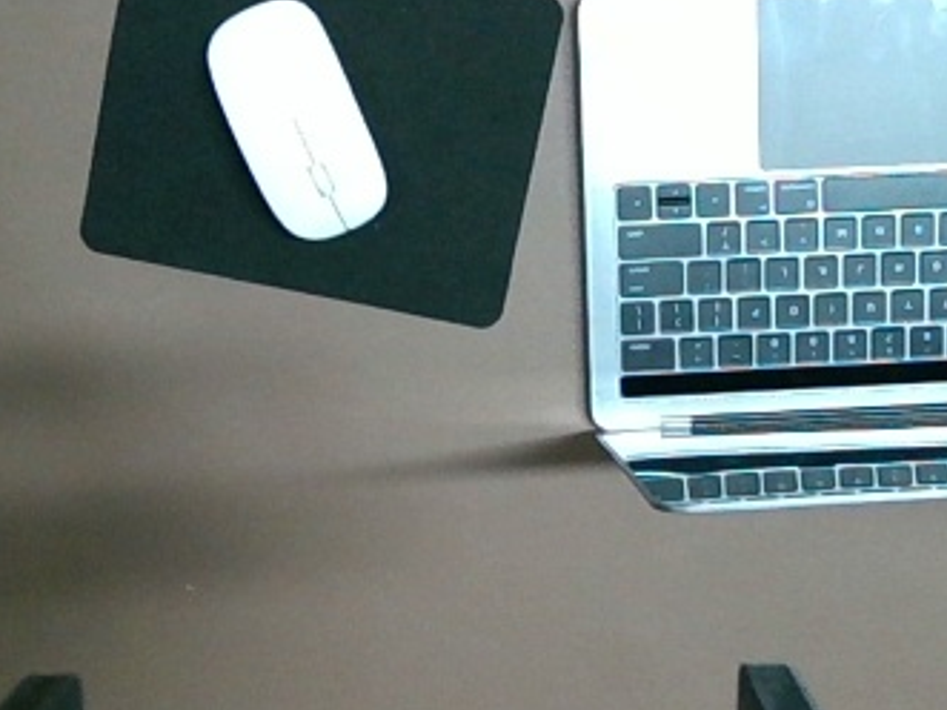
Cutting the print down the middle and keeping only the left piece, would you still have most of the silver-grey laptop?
No
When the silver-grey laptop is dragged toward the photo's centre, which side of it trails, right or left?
Right
